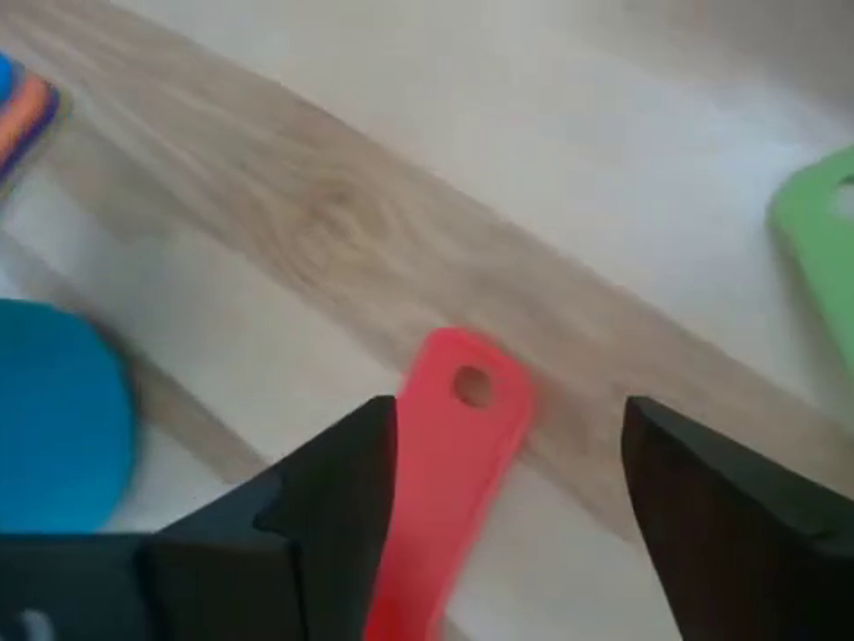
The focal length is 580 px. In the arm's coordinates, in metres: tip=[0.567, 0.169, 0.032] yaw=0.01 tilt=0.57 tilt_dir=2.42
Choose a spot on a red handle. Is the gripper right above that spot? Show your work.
Red handle: pixel (456, 437)
Where the gripper would land: (555, 406)
Error right in the picture ≈ -0.024 m
Error up in the picture ≈ -0.008 m
Picture right, in the arm's axes = (cos(yaw), sin(yaw)) = (cos(0.01), sin(0.01)) = (1.000, 0.010)
Picture up, in the arm's axes = (-sin(yaw), cos(yaw)) = (-0.010, 1.000)
Move = error right × picture right + error up × picture up = -0.024 × (1.000, 0.010) + (-0.008) × (-0.010, 1.000) = (-0.024, -0.008) m
New position = tip + move = (0.567, 0.169) + (-0.024, -0.008) = (0.543, 0.161) m
Distance to move = √((-0.024)² + (-0.008)²) = 0.025 m
Lined up (within 0.02 m)? 0.025 ≥ 0.02, so no
